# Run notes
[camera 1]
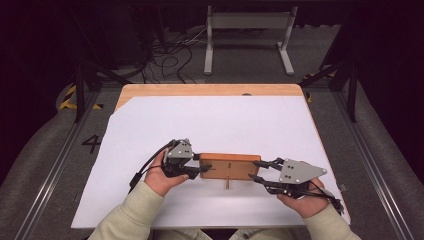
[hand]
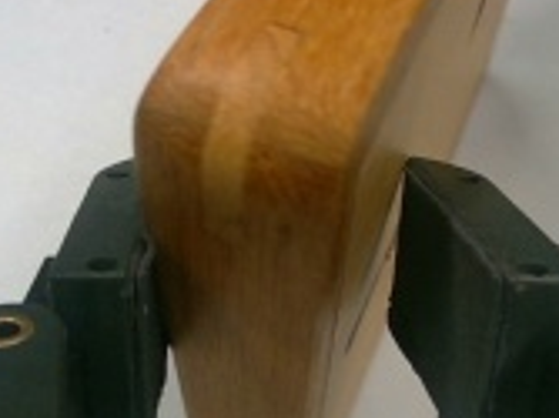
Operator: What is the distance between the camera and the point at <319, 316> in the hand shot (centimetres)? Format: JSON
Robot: {"answer_cm": 8.4}
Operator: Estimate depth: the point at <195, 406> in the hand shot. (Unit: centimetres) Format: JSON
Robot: {"answer_cm": 10.8}
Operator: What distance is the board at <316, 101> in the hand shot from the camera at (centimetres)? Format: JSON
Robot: {"answer_cm": 7.3}
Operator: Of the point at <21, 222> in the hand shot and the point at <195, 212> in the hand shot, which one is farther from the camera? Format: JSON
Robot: {"answer": "point at <21, 222> in the hand shot"}
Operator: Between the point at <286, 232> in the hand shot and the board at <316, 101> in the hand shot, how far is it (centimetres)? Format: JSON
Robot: {"answer_cm": 1.4}
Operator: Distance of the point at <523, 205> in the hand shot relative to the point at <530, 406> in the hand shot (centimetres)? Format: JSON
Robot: {"answer_cm": 14.5}
